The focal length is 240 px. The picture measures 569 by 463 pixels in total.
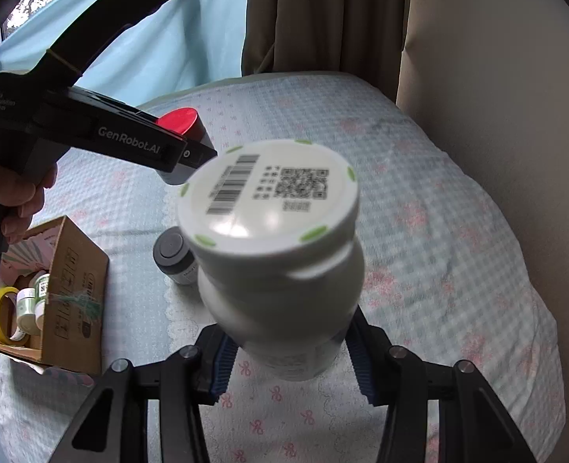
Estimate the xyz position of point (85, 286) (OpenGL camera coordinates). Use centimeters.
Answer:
(-22.6, -5.8, -19.9)

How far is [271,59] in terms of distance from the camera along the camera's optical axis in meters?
0.559

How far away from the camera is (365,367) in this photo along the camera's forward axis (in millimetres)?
73

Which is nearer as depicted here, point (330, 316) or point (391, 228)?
point (330, 316)

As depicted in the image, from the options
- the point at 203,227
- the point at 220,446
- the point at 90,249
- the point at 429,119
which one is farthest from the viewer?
the point at 429,119

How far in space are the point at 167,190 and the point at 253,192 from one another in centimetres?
30.7

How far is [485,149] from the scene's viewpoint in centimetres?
37.8

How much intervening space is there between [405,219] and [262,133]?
257 millimetres

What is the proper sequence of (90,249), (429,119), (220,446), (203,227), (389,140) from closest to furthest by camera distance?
(203,227) < (220,446) < (90,249) < (389,140) < (429,119)

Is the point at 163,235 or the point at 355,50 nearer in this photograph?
the point at 163,235

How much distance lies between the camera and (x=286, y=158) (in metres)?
0.067

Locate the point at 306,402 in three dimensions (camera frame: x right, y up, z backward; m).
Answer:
(0.018, -0.146, -0.170)

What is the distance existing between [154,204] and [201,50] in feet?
2.163

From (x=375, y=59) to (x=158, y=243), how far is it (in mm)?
738

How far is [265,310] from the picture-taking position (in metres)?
0.061

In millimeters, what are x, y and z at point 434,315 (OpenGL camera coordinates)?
(153, -83, -202)

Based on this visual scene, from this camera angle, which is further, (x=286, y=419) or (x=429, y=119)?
(x=429, y=119)

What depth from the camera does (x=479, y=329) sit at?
183 mm

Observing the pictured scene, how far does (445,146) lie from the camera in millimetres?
500

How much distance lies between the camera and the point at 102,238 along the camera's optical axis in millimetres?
276

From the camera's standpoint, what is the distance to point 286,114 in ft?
1.332

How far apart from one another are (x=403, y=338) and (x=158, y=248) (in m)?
0.257

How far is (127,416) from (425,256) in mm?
285
